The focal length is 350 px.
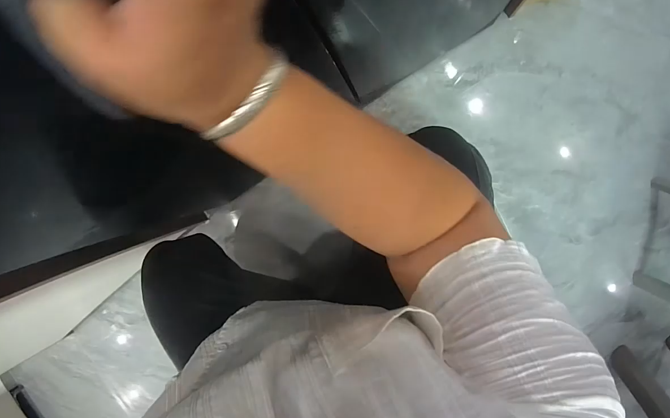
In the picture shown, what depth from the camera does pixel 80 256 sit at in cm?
45.6

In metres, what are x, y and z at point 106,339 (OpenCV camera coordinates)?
(-0.871, 0.496, 1.061)

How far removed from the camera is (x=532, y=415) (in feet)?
0.465

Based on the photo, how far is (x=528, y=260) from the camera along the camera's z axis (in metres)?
0.230

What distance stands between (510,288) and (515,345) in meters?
0.042

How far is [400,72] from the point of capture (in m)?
0.771

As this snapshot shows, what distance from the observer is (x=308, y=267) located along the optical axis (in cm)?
87.8

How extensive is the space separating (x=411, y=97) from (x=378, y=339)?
2.244 ft

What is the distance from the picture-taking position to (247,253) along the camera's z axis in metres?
0.815

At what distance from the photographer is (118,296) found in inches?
40.74

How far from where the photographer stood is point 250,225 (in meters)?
0.818

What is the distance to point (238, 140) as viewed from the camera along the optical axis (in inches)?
6.73

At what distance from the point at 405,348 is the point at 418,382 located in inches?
1.10

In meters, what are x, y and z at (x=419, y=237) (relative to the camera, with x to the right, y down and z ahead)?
(0.062, 0.019, 0.247)

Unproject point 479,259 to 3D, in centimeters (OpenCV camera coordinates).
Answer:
(10.2, 3.2, 22.6)
